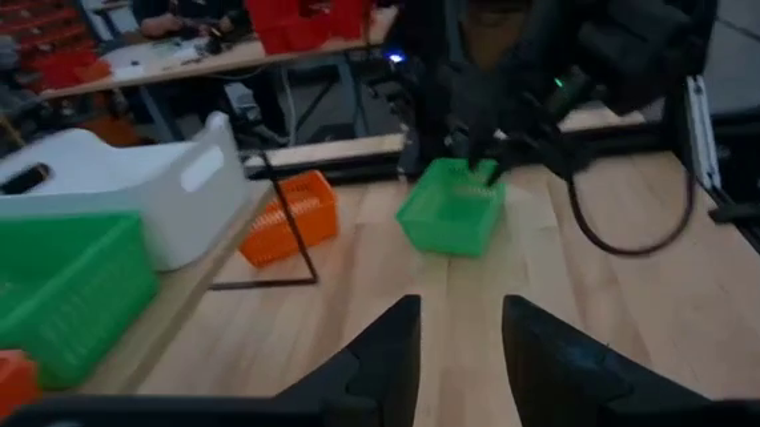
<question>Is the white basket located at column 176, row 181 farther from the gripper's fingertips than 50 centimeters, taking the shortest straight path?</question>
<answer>No.</answer>
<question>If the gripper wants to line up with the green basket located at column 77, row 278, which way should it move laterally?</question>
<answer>left</answer>
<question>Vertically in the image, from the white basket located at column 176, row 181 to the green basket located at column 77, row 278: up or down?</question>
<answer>down</answer>
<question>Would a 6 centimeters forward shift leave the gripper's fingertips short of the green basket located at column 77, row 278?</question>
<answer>Yes.</answer>
